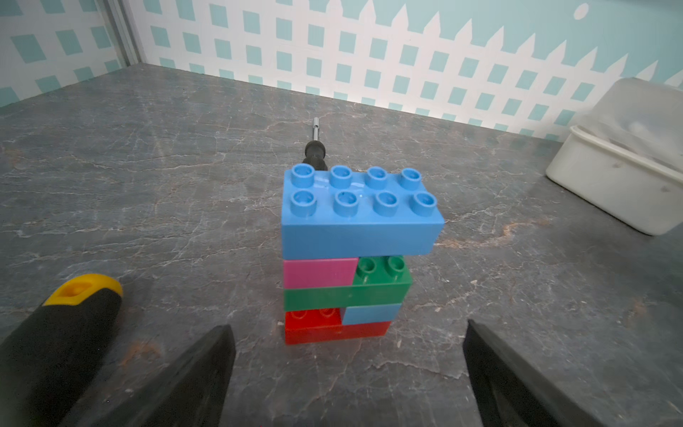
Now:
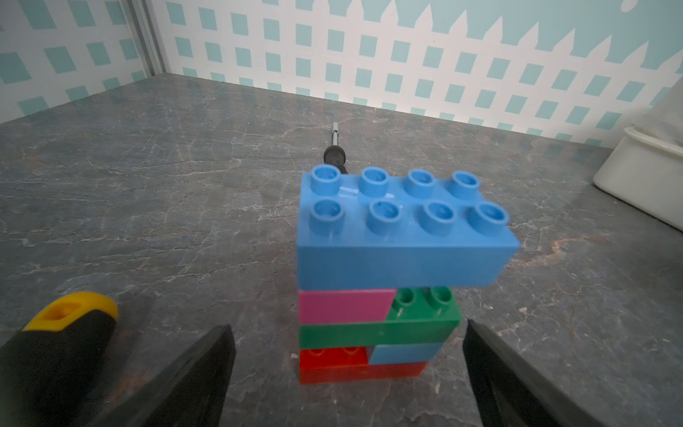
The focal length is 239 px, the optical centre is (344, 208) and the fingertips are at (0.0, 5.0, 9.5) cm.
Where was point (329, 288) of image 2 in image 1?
[307, 258]
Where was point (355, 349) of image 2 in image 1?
[331, 312]
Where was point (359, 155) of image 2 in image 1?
[338, 149]
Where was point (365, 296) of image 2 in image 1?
[335, 264]
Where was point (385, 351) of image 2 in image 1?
[355, 312]
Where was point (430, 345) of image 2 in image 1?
[390, 306]
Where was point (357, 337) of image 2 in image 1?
[331, 299]
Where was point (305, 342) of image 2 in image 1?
[289, 304]
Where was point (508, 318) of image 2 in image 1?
[461, 288]
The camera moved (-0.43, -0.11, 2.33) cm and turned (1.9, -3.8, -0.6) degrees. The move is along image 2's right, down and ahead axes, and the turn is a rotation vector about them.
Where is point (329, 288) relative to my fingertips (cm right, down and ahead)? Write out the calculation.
Match in image 1: (307, 258)
Lens distortion: small
Without the rotation = (307, 258) rotated by (-1.9, 3.8, 0.6) degrees = (322, 266)
Disparity in y = 266 - 288 = -22 px
Pixels from centre = 266 - 208 = 58 px
Depth = (focal length * move down - pixels from centre * move ahead) / disparity = (239 * (-0.11) - 58 * 2.33) / (-22) = (-26.29 - 135.14) / (-22) = -161.43 / (-22) = 7.3 cm
Right of the camera ~ -0.5 cm
Down from the camera ~ 2.3 cm
Offset = (right, down, depth) - fingertips = (-0.5, 2.3, 7.3) - (0.0, 5.0, 9.5) = (-0.5, -2.7, -2.2) cm
Between the fingers? no
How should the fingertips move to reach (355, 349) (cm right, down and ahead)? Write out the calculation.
Match in image 1: (331, 312)
Lens distortion: small
Without the rotation = (331, 312) rotated by (-1.9, 3.8, 0.6) degrees = (346, 321)
Disparity in y = 321 - 349 = -28 px
Pixels from centre = 321 - 208 = 113 px
Depth = (focal length * move down - pixels from centre * move ahead) / disparity = (239 * (-0.11) - 113 * 2.33) / (-28) = (-26.29 - 263.29) / (-28) = -289.58 / (-28) = 10.3 cm
Right of the camera ~ 0.5 cm
Down from the camera ~ 5.7 cm
Offset = (right, down, depth) - fingertips = (0.5, 5.7, 10.3) - (0.0, 5.0, 9.5) = (0.5, 0.7, 0.8) cm
Between the fingers? yes
